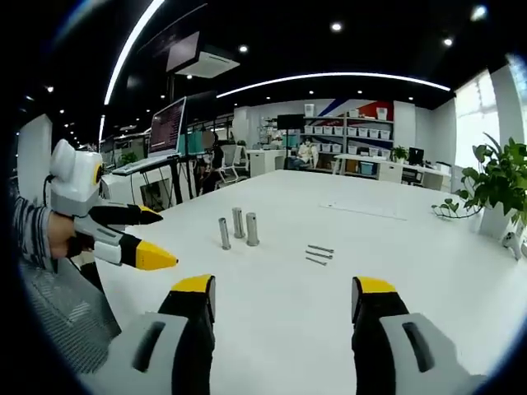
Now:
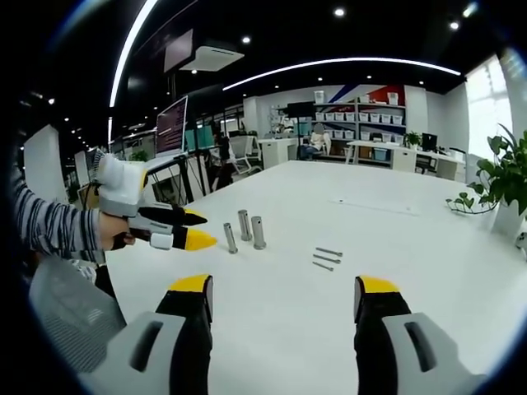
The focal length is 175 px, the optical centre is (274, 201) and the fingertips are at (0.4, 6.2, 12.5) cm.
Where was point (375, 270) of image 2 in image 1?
[368, 267]
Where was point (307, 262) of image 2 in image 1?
[300, 258]
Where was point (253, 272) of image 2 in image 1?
[247, 267]
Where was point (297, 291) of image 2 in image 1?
[292, 284]
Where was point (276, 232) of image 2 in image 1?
[268, 231]
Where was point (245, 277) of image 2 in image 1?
[240, 271]
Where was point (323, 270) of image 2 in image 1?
[316, 265]
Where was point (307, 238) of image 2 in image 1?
[299, 237]
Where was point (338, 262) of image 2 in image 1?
[330, 257]
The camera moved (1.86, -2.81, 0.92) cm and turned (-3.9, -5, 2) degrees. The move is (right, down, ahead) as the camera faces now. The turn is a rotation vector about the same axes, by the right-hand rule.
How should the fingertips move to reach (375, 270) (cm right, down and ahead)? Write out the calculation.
In image 1: (368, 267)
Lens distortion: too large to triangulate
Estimated depth: about 24.3 cm
Right of the camera: about 17.0 cm
Down from the camera: about 11.7 cm
From the fingertips = (right, down, depth) - fingertips = (17.0, 11.7, 24.3) - (0.4, 6.2, 12.5) = (16.6, 5.5, 11.8) cm
Between the fingers? no
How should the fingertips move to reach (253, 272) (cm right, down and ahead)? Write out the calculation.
In image 1: (247, 267)
Lens distortion: too large to triangulate
Estimated depth: about 27.4 cm
Right of the camera: about -3.5 cm
Down from the camera: about 12.0 cm
From the fingertips = (right, down, depth) - fingertips = (-3.5, 12.0, 27.4) - (0.4, 6.2, 12.5) = (-3.9, 5.8, 14.9) cm
Between the fingers? no
